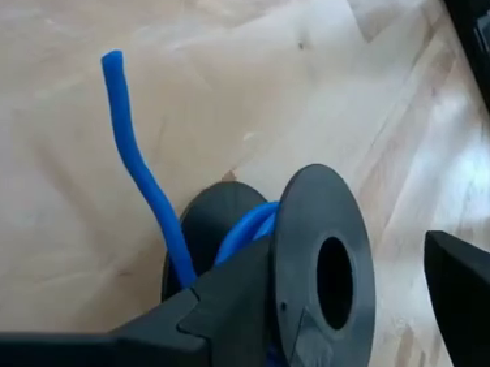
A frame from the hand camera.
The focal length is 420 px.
What's the straight-line gap from fingertip to the small black spool @ (x=321, y=318) (mm)? Leave out the unit.

18

